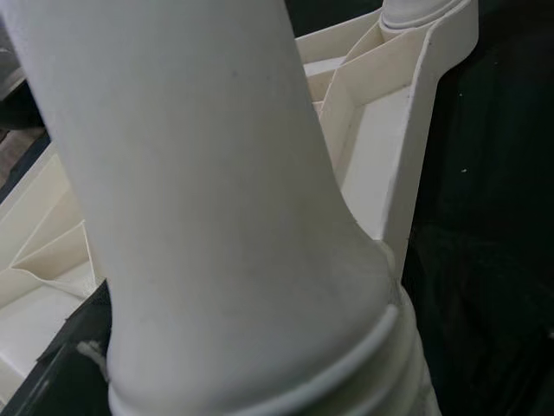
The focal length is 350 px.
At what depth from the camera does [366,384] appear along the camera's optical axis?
0.164ft

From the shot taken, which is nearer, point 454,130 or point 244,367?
point 244,367

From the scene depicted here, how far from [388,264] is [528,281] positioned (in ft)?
0.092

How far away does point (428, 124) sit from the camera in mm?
146

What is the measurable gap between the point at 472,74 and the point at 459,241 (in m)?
0.145

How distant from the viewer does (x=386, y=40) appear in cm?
19.3

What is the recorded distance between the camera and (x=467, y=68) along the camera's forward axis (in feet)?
0.615

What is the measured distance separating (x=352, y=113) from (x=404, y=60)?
3.7 cm

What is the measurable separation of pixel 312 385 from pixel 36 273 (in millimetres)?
260

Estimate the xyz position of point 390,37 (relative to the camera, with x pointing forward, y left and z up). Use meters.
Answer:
(0.192, -0.060, 0.093)

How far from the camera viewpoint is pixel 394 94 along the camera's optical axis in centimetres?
18.1

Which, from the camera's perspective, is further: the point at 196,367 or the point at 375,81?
the point at 375,81

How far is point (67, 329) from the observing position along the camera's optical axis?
0.207 ft

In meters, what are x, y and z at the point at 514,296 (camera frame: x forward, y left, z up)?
(0.063, -0.042, -0.016)

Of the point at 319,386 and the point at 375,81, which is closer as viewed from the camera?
the point at 319,386

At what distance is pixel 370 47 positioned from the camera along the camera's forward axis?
19.5 centimetres

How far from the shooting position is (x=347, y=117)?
0.625 feet

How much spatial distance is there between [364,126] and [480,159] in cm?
5.7

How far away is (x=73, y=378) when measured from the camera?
60 mm

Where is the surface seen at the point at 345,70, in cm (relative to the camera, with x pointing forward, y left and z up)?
(18.7, -3.5, 7.3)
